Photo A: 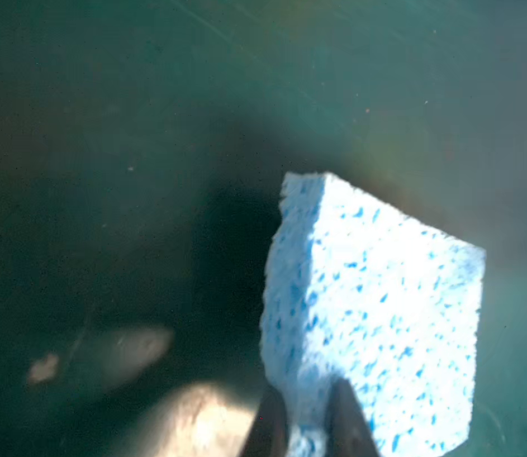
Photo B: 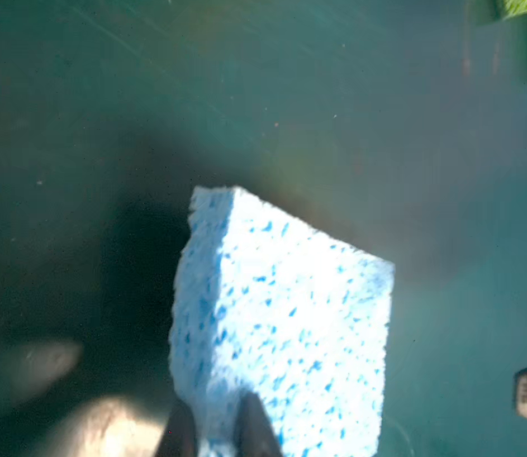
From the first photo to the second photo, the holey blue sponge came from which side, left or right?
Right.
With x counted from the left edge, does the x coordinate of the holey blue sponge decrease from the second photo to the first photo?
No.
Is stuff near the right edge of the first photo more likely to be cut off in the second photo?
No.
